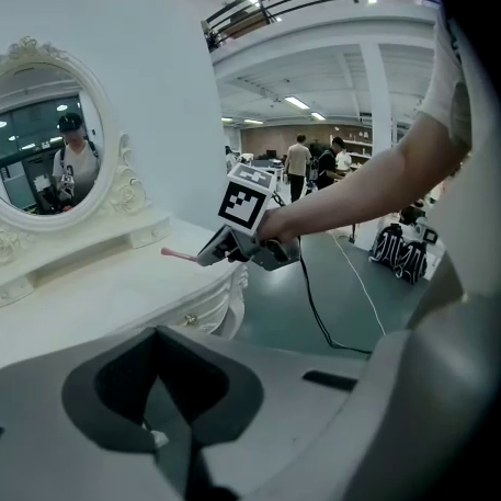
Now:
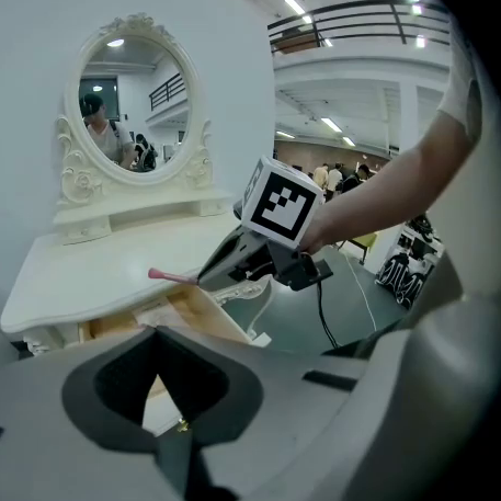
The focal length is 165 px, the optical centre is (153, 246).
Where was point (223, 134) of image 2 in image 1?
[151, 144]
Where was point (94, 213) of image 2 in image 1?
[11, 274]
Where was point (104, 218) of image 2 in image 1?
[23, 278]
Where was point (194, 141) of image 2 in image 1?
[112, 164]
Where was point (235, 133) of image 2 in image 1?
[167, 138]
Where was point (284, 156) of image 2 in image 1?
[257, 142]
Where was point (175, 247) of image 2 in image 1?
[84, 306]
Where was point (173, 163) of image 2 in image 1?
[91, 196]
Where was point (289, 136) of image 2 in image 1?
[258, 122]
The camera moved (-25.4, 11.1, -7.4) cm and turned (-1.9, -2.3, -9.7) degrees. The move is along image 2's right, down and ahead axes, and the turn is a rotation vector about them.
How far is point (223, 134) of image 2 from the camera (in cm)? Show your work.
In image 1: (151, 144)
Lens distortion: too large to triangulate
Depth ≈ 68.7 cm
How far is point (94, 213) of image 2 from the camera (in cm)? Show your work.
In image 1: (11, 274)
Lens distortion: too large to triangulate
Depth ≈ 52.9 cm
